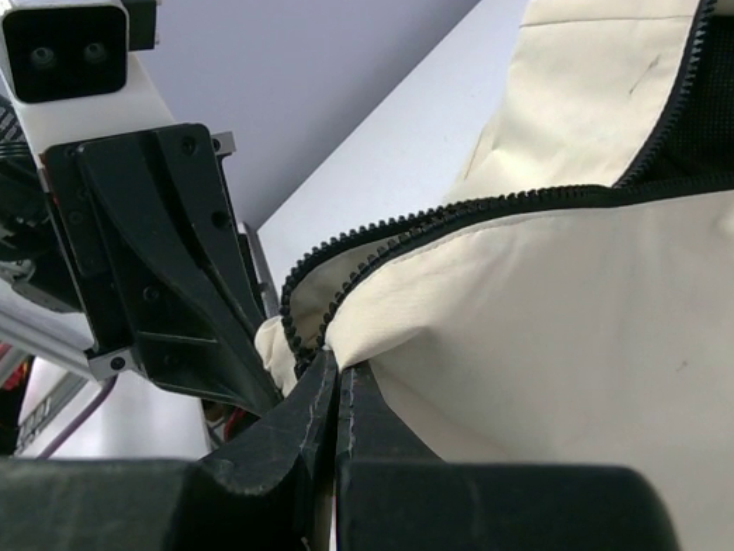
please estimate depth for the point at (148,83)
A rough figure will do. 22 centimeters
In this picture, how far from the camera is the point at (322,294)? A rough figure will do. 16 centimeters
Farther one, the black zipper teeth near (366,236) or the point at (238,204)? the point at (238,204)
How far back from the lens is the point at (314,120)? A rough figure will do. 74 centimeters
